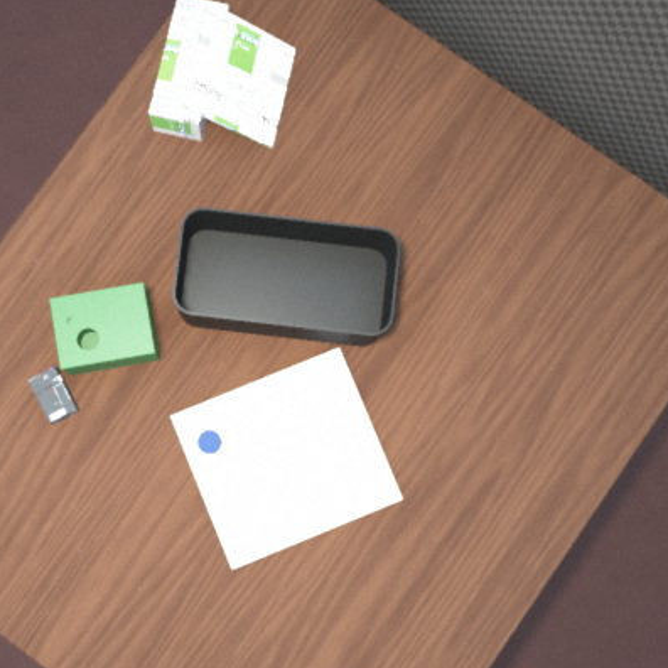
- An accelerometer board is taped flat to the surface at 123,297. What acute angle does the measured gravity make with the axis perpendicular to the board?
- 0 degrees
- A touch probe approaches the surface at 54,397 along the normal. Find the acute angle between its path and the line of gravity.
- 0 degrees
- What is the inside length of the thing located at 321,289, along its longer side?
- 22 centimetres
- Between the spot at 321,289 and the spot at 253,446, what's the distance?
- 19 centimetres
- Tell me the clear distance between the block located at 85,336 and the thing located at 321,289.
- 3 centimetres
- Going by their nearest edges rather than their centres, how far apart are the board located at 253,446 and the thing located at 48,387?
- 10 centimetres
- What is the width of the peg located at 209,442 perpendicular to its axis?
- 3 centimetres
